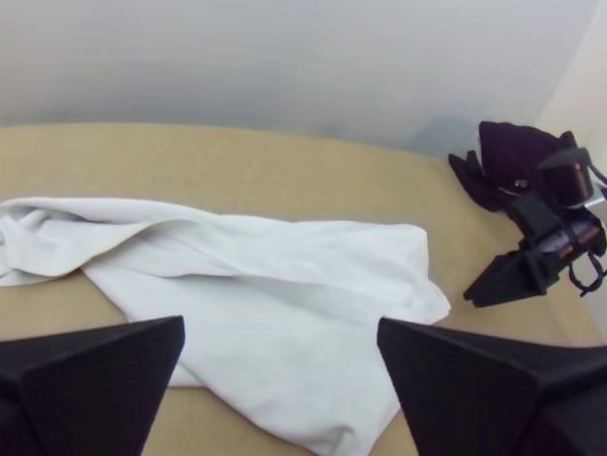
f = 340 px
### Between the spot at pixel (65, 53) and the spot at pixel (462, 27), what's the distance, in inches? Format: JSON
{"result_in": 33.6}

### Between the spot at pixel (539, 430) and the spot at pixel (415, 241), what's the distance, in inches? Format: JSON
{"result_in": 15.6}

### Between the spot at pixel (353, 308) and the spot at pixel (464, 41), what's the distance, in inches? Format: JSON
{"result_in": 28.8}

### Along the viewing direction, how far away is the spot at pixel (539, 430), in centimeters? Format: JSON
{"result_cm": 4.0}

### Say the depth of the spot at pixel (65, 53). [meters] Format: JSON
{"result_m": 0.434}

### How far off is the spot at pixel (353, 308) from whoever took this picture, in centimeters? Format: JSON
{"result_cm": 34.9}

